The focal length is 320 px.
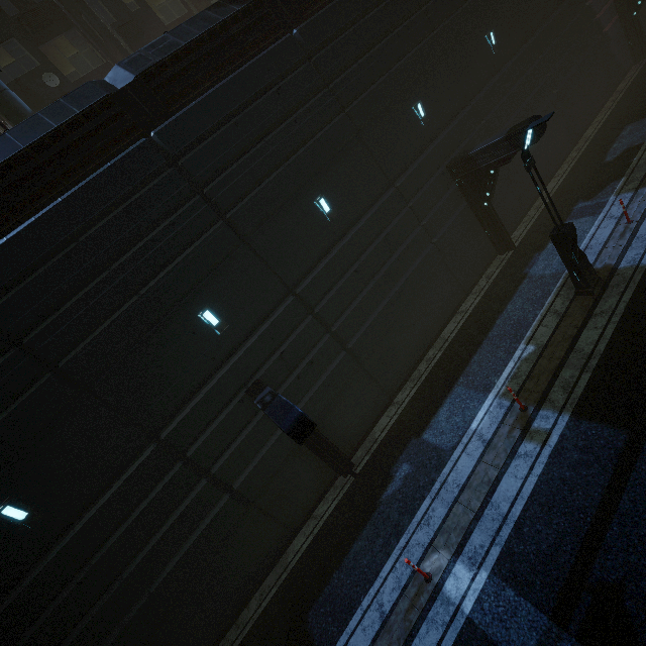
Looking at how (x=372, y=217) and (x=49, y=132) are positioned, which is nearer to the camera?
(x=49, y=132)

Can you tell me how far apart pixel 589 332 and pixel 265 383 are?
9.80 meters

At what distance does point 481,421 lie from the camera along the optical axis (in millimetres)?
9625

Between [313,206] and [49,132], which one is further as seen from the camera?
[313,206]

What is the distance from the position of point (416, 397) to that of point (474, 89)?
1390cm

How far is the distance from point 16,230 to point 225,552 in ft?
35.2

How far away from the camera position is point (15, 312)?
25.3 ft

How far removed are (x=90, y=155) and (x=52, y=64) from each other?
40.6 feet

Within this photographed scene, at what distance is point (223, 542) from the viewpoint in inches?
404

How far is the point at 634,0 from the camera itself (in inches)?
727

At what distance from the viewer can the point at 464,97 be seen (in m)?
14.3

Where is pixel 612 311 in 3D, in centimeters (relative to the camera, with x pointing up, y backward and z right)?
(34, -937, 839)

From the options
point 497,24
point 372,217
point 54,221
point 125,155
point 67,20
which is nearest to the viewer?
point 54,221

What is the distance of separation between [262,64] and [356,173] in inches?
175

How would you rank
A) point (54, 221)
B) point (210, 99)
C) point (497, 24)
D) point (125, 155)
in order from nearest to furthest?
point (54, 221) < point (125, 155) < point (210, 99) < point (497, 24)

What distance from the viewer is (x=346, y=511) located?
10.6 meters

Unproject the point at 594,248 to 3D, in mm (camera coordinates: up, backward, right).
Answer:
(2658, -11570, 9708)

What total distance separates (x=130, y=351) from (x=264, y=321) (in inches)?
155

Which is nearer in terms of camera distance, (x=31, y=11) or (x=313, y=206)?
(x=313, y=206)

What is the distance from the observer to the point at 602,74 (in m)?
19.1

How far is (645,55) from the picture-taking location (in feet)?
65.1

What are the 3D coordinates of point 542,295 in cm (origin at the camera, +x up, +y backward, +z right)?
(100, -1162, 790)

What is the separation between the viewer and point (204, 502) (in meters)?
9.77
